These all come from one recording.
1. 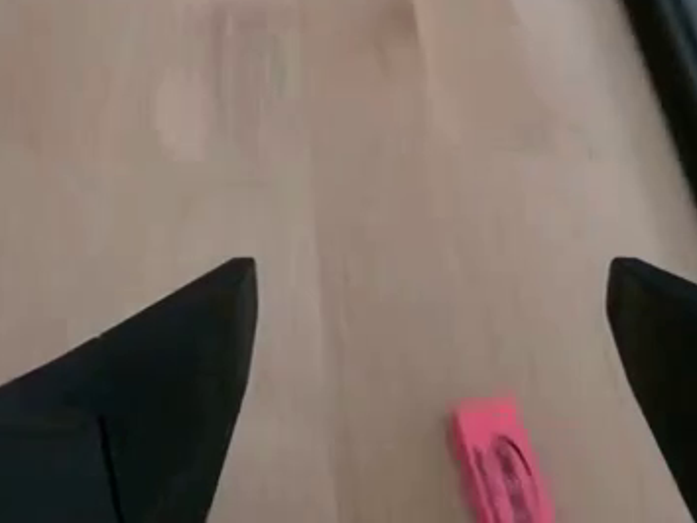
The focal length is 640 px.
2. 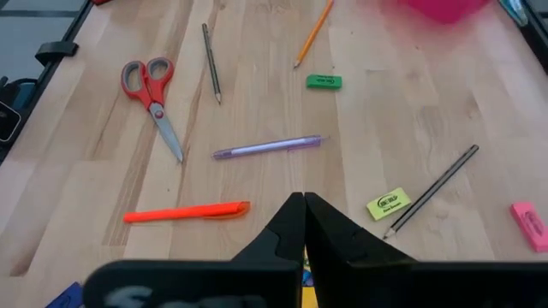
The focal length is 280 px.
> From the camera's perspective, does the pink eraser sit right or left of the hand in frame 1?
Right
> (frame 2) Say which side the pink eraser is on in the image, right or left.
Right
